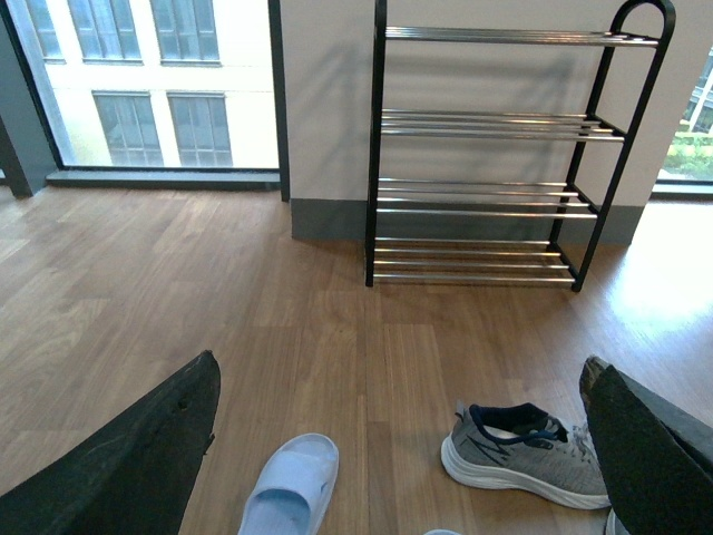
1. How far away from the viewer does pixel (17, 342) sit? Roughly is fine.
approx. 84 cm
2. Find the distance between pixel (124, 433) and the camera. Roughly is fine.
approx. 7 cm
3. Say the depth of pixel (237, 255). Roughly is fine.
approx. 113 cm
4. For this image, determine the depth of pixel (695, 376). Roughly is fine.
approx. 78 cm
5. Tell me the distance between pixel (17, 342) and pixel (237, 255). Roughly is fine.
approx. 49 cm
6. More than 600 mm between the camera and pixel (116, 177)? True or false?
true
